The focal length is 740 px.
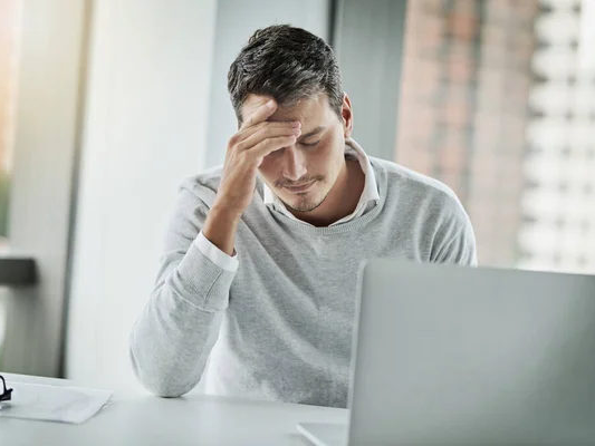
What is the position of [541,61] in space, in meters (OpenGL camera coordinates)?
(0.84, 0.55, -2.51)

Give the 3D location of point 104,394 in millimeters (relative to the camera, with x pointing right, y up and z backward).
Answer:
(-318, -282, -1215)

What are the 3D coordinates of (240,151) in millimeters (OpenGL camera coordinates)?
(-111, 141, -1442)

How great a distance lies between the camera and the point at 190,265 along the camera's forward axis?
1.29 metres

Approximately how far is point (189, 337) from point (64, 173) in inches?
52.4

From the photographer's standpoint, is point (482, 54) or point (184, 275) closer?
point (184, 275)

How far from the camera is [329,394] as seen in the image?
1.47 m

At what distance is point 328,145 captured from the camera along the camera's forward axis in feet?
4.99

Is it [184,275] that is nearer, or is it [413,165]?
[184,275]

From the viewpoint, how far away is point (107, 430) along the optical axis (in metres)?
1.03

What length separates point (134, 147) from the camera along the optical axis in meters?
2.40

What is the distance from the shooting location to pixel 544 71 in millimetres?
2510

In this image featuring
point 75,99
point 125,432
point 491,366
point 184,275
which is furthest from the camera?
point 75,99

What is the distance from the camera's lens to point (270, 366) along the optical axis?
149 cm

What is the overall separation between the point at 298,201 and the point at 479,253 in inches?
47.9

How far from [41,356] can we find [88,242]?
16.6 inches

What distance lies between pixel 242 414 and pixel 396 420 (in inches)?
16.4

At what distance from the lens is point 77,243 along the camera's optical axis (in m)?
2.50

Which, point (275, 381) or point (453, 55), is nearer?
point (275, 381)

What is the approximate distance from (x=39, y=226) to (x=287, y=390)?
134 centimetres

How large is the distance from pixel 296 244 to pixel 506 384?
0.75 meters

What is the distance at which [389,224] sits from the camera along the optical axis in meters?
1.57

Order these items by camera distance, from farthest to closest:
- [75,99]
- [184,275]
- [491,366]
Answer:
[75,99]
[184,275]
[491,366]
